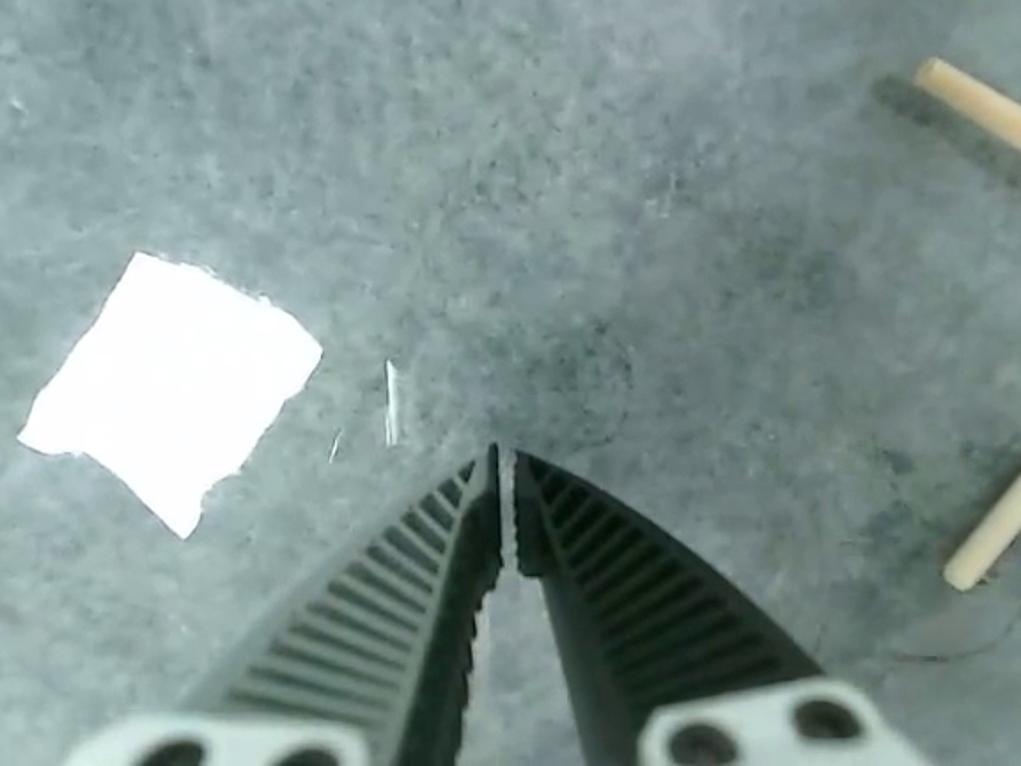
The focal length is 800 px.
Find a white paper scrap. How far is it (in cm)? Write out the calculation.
Location: (171, 385)
Edge pixels: (113, 473), (239, 291)
Size in the image = √((239 - 113)² + (473 - 291)²) = 221 px
Actual size ≈ 3.9 cm
Depth = focal length · actual size / size in the image = 800 · 3.9 / 221 = 14.1 cm
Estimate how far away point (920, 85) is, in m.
0.14
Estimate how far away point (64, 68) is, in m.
0.12
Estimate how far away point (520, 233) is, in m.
0.14
